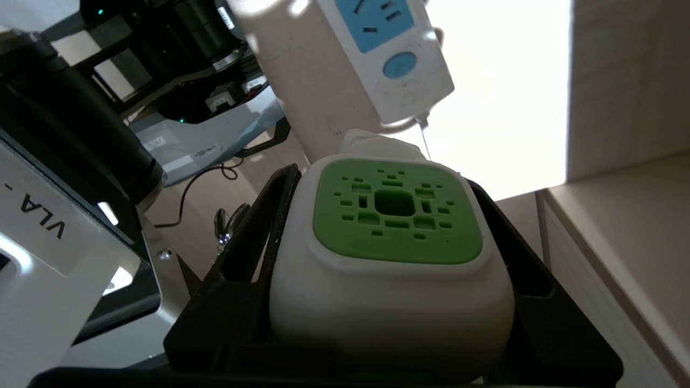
Q1. how far away is the spot at pixel [91, 301] from the spot at pixel [201, 333]
(in metres) Round it. Reply in plain English.
A1. Close to 0.22m.

Q2. Out of the spot at pixel [201, 333] and the spot at pixel [91, 301], which is closer in? Reply in plain English.
A2. The spot at pixel [201, 333] is closer.

Q3. Has the spot at pixel [500, 314] got more than 0.1m of space between it and the camera? True or false?
A3. false

Q4. is the spot at pixel [68, 214] closer than 0.4m to the camera
True or false?
A4. true

Q5. I need to know: is the spot at pixel [454, 52] over 0.4m from the camera? True or false?
A5. false

Q6. Does the camera see the spot at pixel [85, 96] at a greater distance than the spot at pixel [513, 32]? True or false?
A6. true

